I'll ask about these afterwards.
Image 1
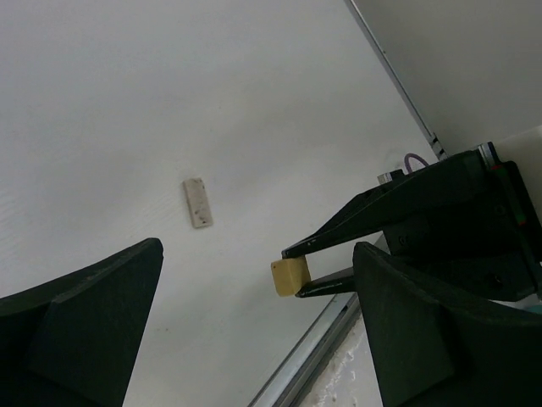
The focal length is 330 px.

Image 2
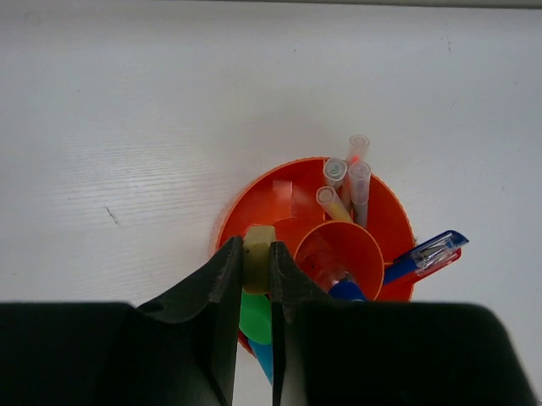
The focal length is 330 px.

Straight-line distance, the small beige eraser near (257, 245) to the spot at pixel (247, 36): 24.6 centimetres.
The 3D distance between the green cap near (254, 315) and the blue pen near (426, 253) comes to 12.7 centimetres.
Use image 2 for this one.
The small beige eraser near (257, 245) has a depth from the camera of 14.3 centimetres.
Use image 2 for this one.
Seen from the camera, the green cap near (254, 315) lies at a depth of 17.4 centimetres.
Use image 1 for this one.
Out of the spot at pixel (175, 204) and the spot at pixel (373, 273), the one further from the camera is the spot at pixel (175, 204).
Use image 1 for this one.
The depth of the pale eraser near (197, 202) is 36.0 centimetres.
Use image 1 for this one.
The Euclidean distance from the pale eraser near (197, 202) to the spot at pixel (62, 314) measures 28.4 centimetres.
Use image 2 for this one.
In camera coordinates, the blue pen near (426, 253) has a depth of 22.3 centimetres.
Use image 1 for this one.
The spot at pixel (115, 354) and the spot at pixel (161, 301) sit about 23.0 centimetres from each other.
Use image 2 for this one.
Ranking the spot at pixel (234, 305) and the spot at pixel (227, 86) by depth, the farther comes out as the spot at pixel (227, 86).
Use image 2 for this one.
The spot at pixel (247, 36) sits 31.2 centimetres from the camera.
